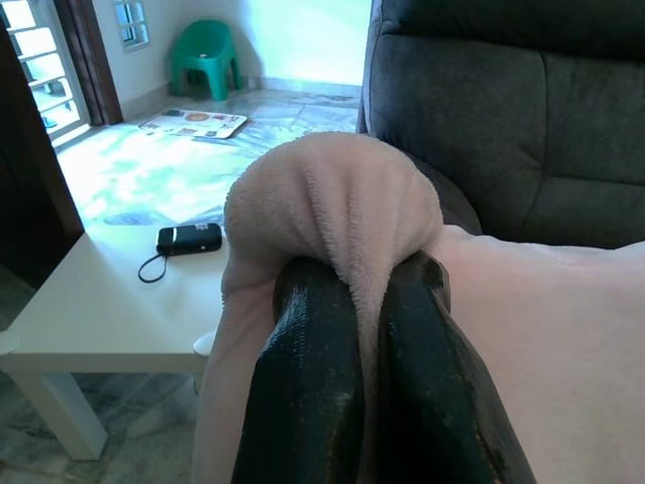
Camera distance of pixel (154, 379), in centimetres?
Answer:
Its depth is about 97.2 centimetres.
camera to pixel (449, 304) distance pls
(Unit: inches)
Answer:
That's 3.6 inches.
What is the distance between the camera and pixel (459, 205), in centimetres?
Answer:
Pixel (459, 205) sits about 65.4 centimetres away.
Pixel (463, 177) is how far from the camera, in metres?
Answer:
0.699 metres from the camera.
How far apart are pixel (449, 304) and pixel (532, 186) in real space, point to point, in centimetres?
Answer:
~69.0 centimetres
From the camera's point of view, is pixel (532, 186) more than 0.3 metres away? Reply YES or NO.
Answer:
YES
